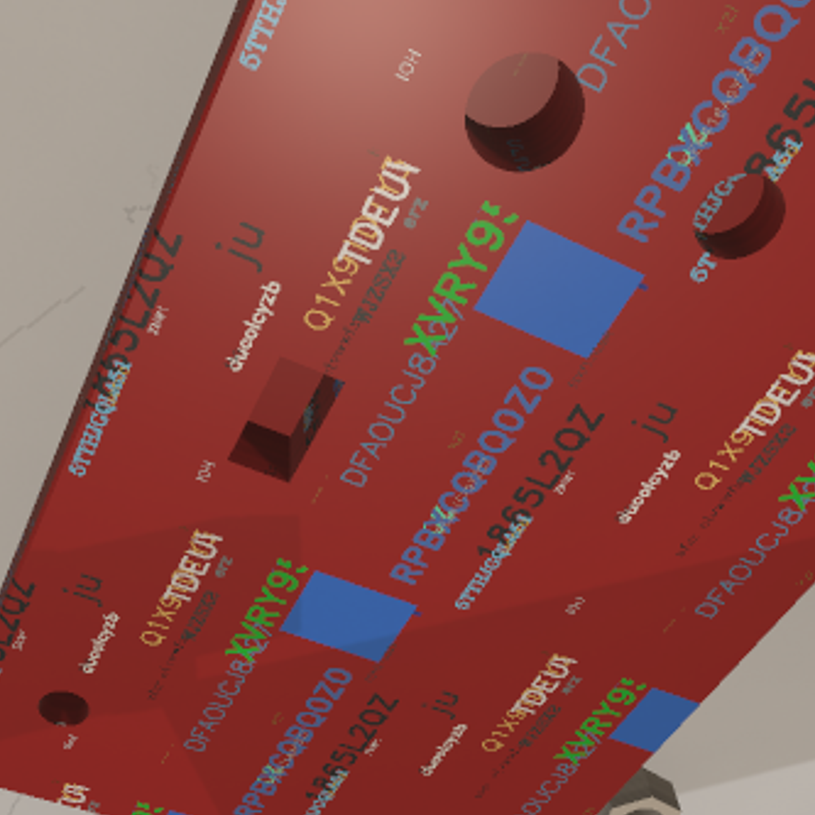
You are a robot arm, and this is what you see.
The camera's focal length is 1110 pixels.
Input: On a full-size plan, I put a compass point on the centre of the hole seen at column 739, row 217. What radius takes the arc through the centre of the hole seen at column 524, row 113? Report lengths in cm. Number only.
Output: 2.6
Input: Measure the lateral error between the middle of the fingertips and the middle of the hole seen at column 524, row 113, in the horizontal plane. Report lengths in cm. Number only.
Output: 4.4
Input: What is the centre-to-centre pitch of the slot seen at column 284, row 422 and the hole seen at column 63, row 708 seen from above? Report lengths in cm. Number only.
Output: 5.7
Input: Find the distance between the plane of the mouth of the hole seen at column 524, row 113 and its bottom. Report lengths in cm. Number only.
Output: 1.4
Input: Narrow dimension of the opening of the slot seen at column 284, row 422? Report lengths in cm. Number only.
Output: 0.8
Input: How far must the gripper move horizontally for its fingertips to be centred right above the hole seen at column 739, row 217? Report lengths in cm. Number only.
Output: 5.1
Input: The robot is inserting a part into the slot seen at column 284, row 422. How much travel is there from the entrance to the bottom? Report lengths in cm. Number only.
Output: 1.0
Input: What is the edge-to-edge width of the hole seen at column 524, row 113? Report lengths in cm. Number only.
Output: 1.2
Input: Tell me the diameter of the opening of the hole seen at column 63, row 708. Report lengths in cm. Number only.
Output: 0.7
